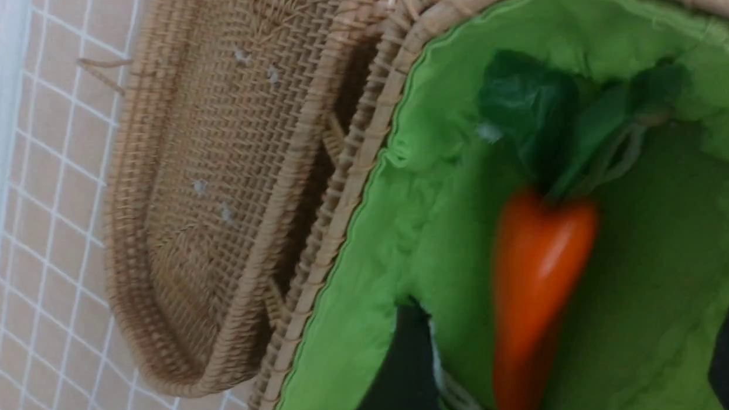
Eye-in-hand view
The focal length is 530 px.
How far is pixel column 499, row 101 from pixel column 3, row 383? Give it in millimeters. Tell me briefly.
From pixel column 499, row 101 to pixel column 3, row 383 it is 566 mm.
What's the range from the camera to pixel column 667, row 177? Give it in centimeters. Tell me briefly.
The depth of pixel column 667, row 177 is 20.5 cm.
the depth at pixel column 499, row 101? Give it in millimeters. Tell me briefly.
Pixel column 499, row 101 is at a depth of 211 mm.
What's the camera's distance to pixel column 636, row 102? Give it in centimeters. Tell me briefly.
The depth of pixel column 636, row 102 is 19.5 cm.
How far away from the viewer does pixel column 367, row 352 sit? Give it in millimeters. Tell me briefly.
From the lens, pixel column 367, row 352 is about 247 mm away.
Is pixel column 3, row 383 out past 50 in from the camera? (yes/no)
no
